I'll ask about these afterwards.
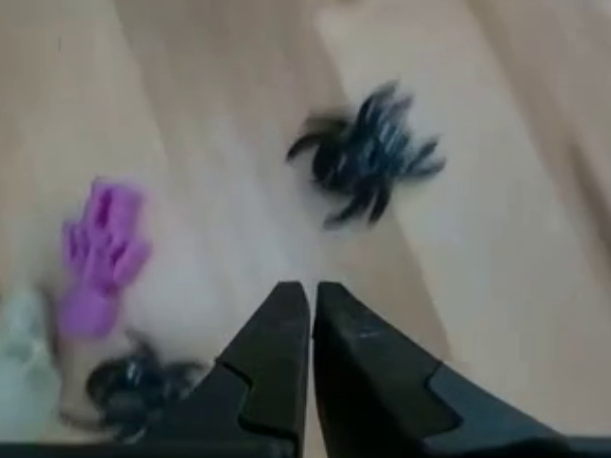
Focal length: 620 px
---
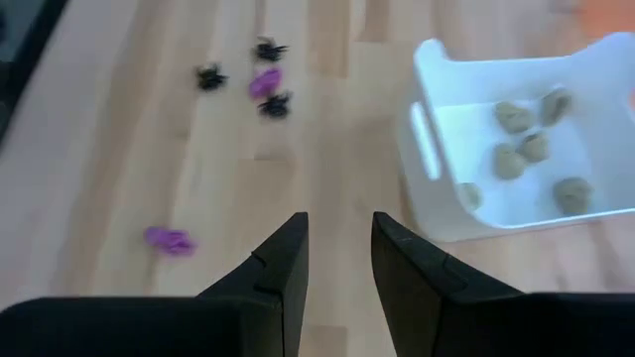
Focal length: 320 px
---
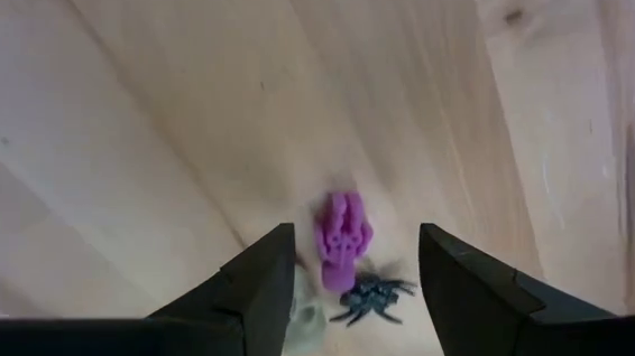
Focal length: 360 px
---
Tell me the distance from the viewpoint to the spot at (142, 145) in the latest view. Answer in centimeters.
10.4 centimetres
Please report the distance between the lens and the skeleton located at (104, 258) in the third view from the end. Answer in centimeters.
12.9 centimetres
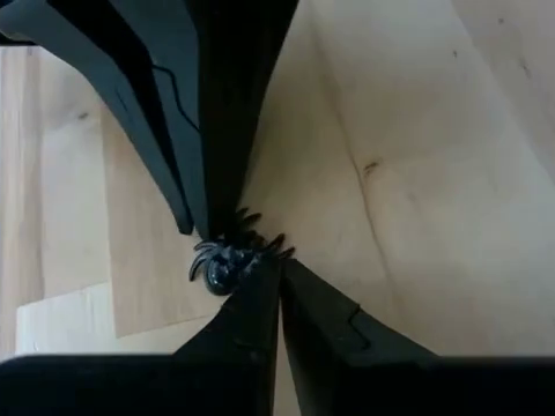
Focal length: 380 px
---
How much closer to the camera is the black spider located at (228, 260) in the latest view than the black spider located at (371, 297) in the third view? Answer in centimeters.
3.1 centimetres
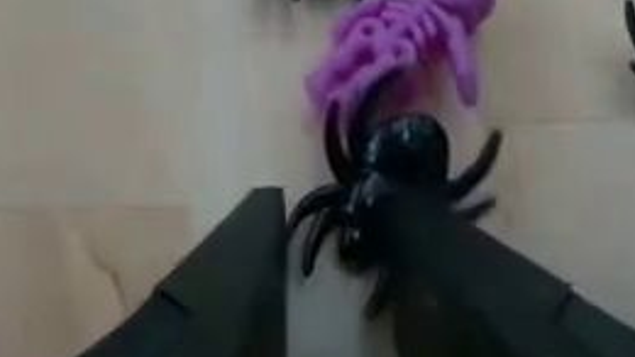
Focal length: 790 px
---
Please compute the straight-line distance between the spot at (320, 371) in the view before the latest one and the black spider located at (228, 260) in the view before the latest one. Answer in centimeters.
4.4 centimetres
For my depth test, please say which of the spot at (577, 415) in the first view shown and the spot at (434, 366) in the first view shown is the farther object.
The spot at (577, 415) in the first view shown
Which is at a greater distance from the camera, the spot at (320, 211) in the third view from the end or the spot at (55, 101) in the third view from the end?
The spot at (320, 211) in the third view from the end
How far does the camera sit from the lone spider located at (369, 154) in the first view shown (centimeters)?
13.4 centimetres
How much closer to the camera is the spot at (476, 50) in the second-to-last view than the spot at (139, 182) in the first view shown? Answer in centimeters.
3.2 centimetres
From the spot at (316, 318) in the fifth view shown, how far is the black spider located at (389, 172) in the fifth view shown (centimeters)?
2.2 centimetres
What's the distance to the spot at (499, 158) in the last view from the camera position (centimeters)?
12.0 centimetres
